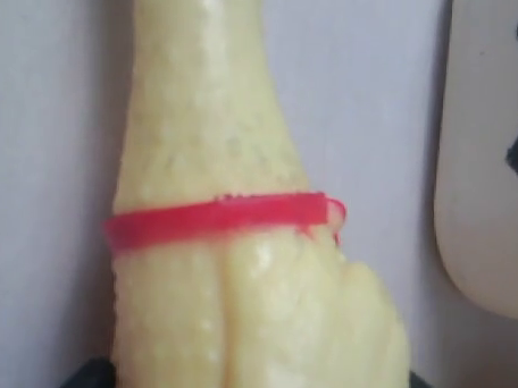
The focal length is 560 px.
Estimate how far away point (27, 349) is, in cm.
12.7
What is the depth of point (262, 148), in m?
0.10
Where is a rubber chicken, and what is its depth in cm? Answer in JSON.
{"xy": [261, 356], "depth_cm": 8.7}
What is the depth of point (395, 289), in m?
0.20
